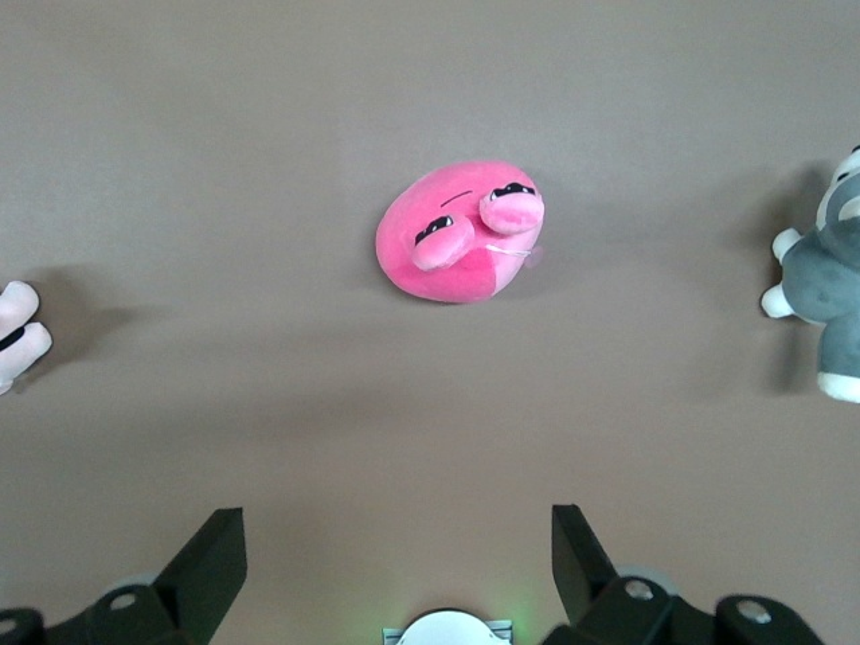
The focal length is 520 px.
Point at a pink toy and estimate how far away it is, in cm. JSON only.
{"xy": [454, 238], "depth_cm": 45.8}
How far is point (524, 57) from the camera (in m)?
0.615
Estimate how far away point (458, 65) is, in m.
0.615
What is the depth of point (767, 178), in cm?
64.2
